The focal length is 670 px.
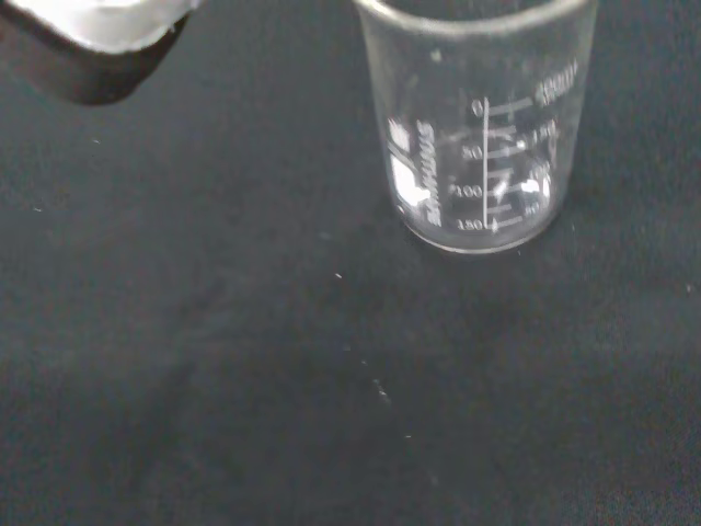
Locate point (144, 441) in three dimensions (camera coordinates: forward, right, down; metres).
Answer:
(0.213, -0.066, 0.056)

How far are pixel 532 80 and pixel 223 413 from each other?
0.136 m

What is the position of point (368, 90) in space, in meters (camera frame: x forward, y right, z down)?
(0.287, 0.006, -0.074)

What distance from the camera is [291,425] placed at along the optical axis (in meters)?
0.209

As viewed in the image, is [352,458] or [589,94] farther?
[589,94]

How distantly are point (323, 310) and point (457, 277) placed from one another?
4.7cm

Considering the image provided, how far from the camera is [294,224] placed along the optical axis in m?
0.253

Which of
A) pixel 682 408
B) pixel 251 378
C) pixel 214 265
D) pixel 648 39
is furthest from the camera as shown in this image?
pixel 648 39

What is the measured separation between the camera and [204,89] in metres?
0.302

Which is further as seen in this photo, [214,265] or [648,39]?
[648,39]

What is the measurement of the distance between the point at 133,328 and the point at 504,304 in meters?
0.129

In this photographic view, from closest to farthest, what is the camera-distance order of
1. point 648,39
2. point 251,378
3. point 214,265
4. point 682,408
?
1. point 682,408
2. point 251,378
3. point 214,265
4. point 648,39

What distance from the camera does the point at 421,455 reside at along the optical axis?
0.198 m

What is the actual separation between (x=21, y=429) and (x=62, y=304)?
0.047 meters

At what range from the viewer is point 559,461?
192 millimetres

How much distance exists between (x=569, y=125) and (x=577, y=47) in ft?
0.100

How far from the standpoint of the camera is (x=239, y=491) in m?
0.200

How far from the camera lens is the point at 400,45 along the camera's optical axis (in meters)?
0.177

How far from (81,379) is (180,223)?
69mm

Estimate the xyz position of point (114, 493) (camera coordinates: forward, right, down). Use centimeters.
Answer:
(20.5, -7.2, 7.0)

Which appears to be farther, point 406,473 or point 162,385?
point 162,385

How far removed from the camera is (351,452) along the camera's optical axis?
202mm

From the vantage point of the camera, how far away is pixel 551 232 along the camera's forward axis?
0.234 m
